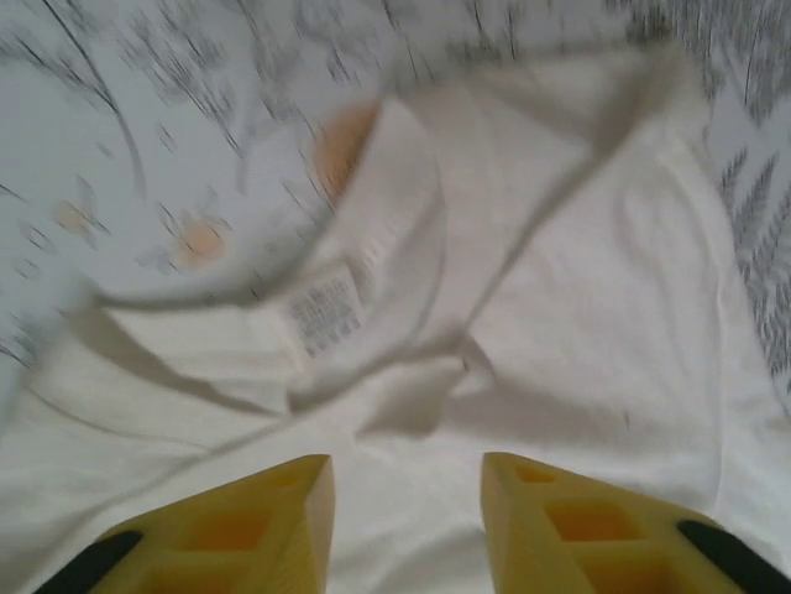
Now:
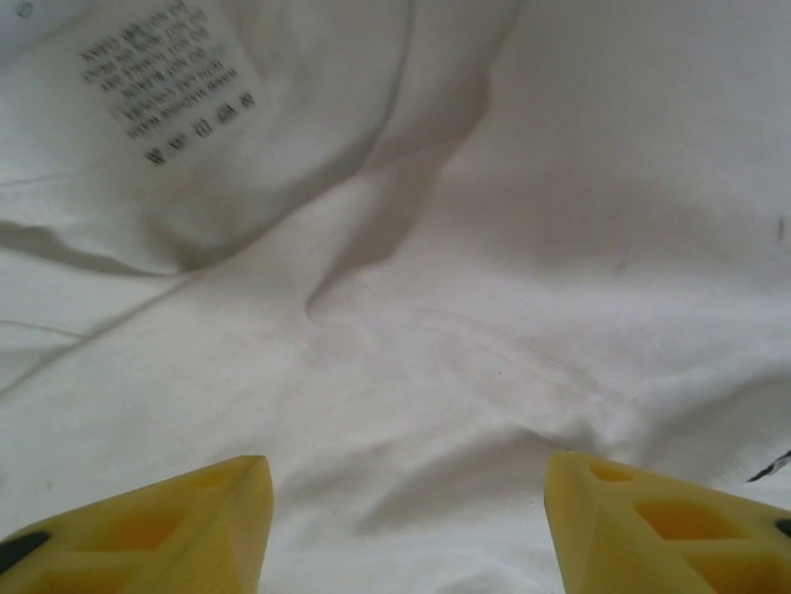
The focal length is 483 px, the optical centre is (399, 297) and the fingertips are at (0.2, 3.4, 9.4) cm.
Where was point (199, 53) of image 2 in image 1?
[341, 302]
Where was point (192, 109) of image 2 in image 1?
[330, 328]
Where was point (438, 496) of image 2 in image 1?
[422, 575]
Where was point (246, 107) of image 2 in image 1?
[355, 327]
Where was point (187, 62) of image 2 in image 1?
[334, 305]
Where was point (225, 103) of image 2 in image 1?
[346, 324]
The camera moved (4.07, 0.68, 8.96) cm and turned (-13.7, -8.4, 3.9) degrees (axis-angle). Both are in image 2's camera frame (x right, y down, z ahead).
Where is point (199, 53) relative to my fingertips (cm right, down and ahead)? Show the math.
In image 1: (341, 302)
Lens distortion: small
Corrected for the turn = (341, 302) rotated by (13.7, 8.4, -3.9) degrees = (408, 186)
Shift in x = 408 - 199 = 209 px
Pixels from centre = 408 - 399 = 9 px
Depth = (focal length · move right - pixels from centre · move ahead) / shift = (483 · 4.07 - 9 · 8.96) / 209 = (1965.81 - 80.64) / 209 = 1885.17 / 209 = 9.0 cm
Right of the camera = (x - centre x) · depth / focal length = (199 - 399) · 9.0 / 483 = -3.7 cm
Down from the camera = (y - centre y) · depth / focal length = (53 - 297) · 9.0 / 483 = -4.5 cm
Offset = (right, down, depth) - fingertips = (-3.7, -4.5, 9.0) - (0.2, 3.4, 9.4) = (-3.9, -7.9, -0.4) cm
Would closing now pinch that exact spot? no
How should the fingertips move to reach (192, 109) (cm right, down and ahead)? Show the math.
In image 1: (330, 328)
Lens distortion: small
Corrected for the turn = (330, 328) rotated by (13.7, 8.4, -3.9) degrees = (399, 214)
Shift in x = 399 - 192 = 207 px
Pixels from centre = 399 - 399 = 0 px
Depth = (focal length · move right - pixels from centre · move ahead) / shift = (483 · 4.07 - 0 · 8.96) / 207 = (1965.81 - 0) / 207 = 1965.81 / 207 = 9.5 cm
Right of the camera = (x - centre x) · depth / focal length = (192 - 399) · 9.5 / 483 = -4.1 cm
Down from the camera = (y - centre y) · depth / focal length = (109 - 297) · 9.5 / 483 = -3.7 cm
Offset = (right, down, depth) - fingertips = (-4.1, -3.7, 9.5) - (0.2, 3.4, 9.4) = (-4.3, -7.1, 0.1) cm
Would closing now pinch that exact spot? no
